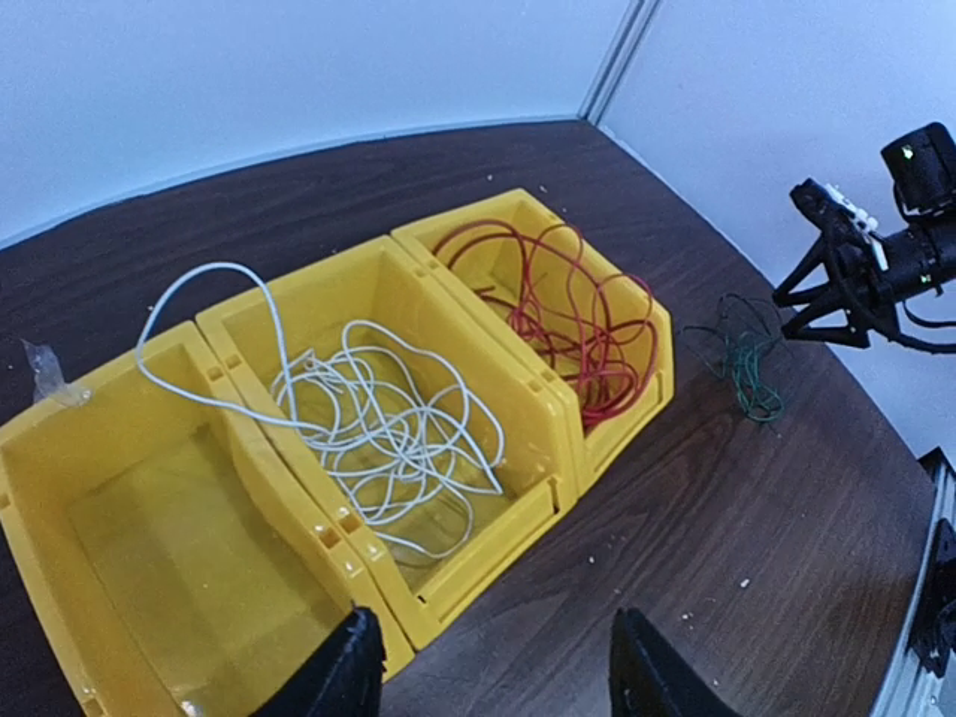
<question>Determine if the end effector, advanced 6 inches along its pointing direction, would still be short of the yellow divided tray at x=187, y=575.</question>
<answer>No</answer>
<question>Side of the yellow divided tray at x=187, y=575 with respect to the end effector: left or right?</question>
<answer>left</answer>
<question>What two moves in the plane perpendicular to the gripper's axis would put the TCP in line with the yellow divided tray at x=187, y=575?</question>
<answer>6.1 inches left and 3.6 inches down</answer>
